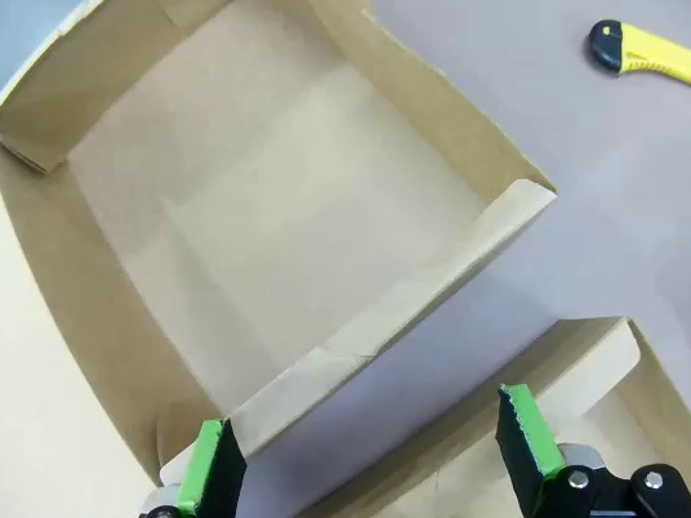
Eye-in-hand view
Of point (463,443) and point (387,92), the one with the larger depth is point (387,92).
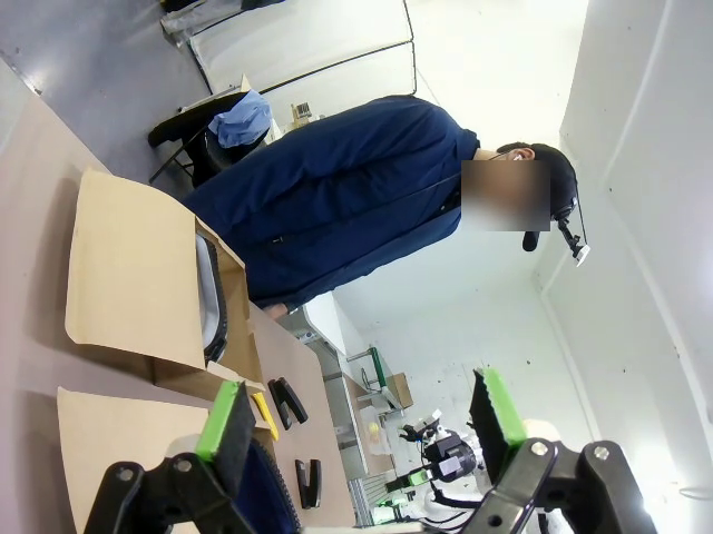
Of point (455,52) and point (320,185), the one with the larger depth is point (455,52).
